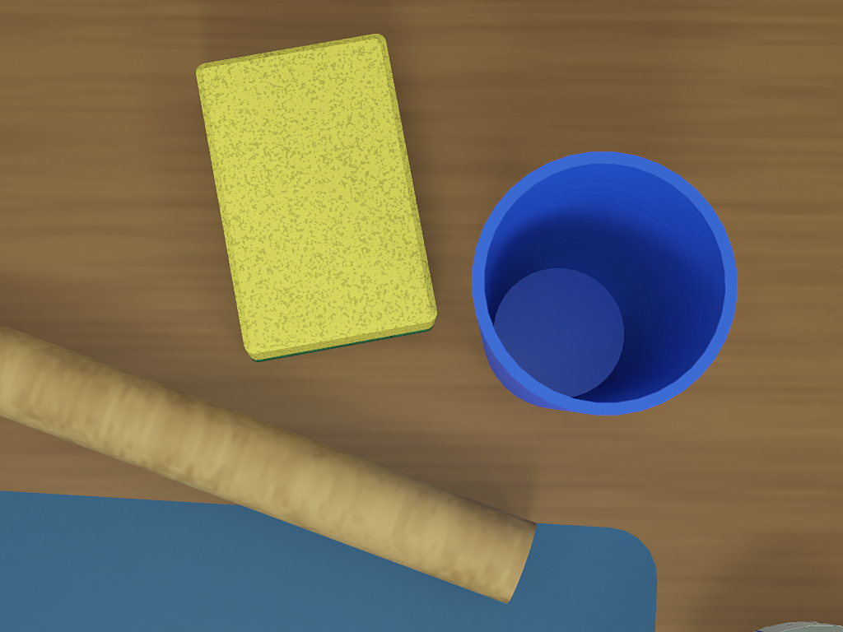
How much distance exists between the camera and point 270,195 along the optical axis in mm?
541

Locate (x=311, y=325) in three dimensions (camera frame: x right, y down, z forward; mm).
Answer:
(-32, 3, 537)

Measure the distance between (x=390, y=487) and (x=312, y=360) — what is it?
0.168 ft

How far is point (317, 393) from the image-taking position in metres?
0.563

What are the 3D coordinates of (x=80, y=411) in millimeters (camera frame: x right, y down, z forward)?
(-98, 27, 534)

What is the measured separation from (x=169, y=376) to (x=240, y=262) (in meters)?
0.047

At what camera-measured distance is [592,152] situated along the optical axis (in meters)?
0.459

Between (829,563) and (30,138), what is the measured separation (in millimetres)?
274

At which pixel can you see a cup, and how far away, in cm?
(603, 285), 56.4 cm

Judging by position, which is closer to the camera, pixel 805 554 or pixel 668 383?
pixel 668 383

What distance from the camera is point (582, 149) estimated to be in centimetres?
57.4

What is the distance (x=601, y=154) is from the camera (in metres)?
0.459

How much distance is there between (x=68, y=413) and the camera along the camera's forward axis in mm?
535

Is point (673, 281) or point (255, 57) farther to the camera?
point (255, 57)

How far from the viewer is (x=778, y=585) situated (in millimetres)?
560

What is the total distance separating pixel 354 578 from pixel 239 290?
9.3cm

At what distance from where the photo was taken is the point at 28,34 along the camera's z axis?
57.3 centimetres

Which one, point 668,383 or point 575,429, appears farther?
point 575,429
